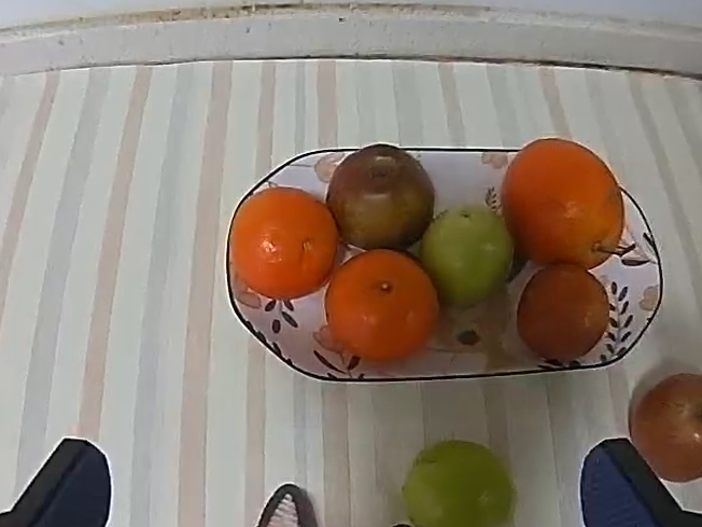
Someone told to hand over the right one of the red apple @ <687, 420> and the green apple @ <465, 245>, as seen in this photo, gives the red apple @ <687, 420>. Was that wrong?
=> no
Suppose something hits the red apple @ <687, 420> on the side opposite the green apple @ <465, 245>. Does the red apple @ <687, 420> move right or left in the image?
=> left
